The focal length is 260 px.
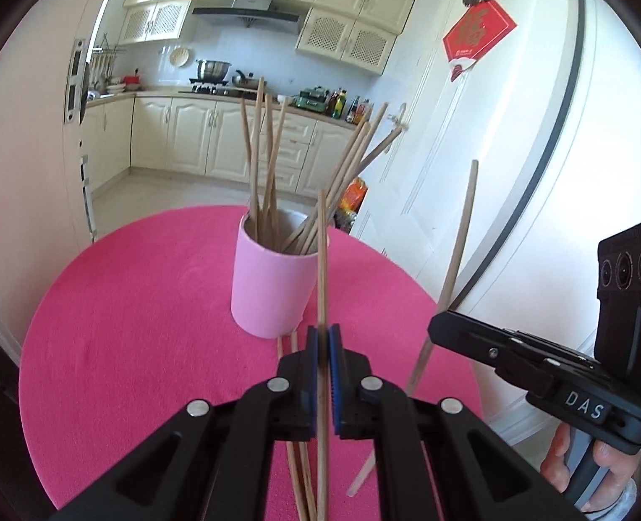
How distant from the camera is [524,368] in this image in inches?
3.08

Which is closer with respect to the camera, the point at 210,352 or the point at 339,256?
the point at 210,352

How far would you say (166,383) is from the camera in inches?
6.97

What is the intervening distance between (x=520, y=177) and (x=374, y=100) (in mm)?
1907

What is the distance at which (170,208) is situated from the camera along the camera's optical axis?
1.625 meters

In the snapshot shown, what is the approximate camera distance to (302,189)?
217.4cm

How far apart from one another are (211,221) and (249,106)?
179.1cm

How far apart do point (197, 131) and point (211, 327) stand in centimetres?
210.9

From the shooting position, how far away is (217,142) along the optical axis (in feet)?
6.081

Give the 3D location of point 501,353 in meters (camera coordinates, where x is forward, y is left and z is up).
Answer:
(0.094, -0.086, -0.043)

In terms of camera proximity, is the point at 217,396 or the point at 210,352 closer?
the point at 217,396

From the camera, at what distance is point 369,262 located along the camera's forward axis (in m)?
0.427

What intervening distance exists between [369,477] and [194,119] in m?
2.308

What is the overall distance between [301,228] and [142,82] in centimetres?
300.6

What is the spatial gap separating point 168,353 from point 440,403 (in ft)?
0.750

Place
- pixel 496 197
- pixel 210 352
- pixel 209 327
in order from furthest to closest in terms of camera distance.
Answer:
pixel 496 197 → pixel 209 327 → pixel 210 352

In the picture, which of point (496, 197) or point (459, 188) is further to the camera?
point (459, 188)

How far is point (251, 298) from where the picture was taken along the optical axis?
9.02 inches

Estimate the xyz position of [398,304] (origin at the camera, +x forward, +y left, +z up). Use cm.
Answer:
(36.1, -11.3, -6.3)

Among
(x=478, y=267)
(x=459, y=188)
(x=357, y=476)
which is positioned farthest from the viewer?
(x=459, y=188)

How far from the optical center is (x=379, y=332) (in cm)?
30.5

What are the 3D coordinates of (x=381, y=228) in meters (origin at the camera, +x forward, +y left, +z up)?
(0.988, -0.238, 0.125)

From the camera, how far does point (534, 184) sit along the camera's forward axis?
0.361 m
